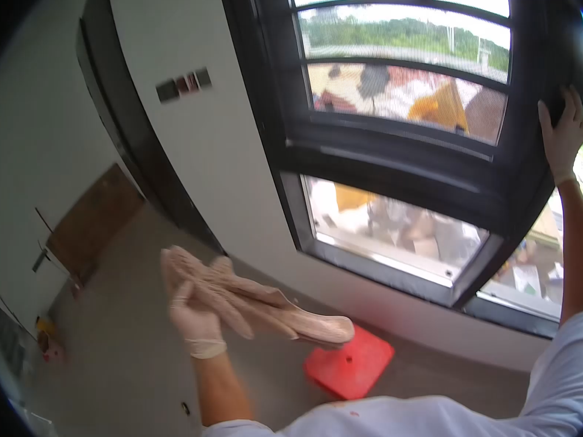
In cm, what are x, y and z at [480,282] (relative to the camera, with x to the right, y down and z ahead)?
(58.6, 20.1, 50.3)

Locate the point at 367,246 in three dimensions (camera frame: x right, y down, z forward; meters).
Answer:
(0.303, 0.111, 0.872)

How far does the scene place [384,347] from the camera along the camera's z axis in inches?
27.54

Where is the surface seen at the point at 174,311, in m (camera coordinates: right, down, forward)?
(-0.172, 0.134, 0.278)

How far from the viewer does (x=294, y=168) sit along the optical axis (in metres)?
0.628

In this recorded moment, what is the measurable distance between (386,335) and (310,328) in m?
0.720

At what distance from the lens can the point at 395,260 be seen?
2.599 ft

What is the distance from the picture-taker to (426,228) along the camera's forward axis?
1.038 m

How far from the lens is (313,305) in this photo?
1250 millimetres

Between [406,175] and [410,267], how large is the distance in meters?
0.441

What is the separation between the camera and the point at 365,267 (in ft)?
2.631

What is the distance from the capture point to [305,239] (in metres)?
0.916

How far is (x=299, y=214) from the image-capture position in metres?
0.825

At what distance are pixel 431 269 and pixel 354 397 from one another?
0.567 m

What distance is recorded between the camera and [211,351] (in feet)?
0.927
